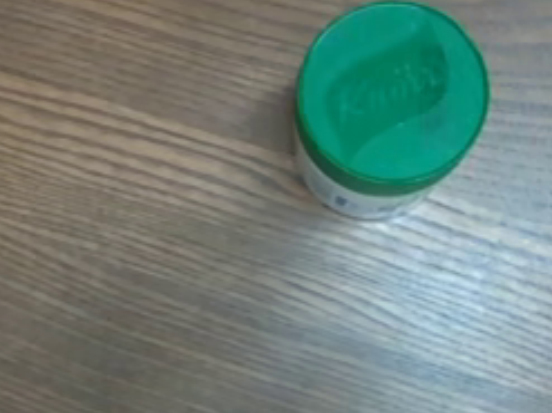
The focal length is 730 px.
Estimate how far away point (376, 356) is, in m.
0.317
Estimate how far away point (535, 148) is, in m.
0.323
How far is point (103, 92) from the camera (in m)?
0.341
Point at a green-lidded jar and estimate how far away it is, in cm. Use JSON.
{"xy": [392, 103], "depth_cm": 24.4}
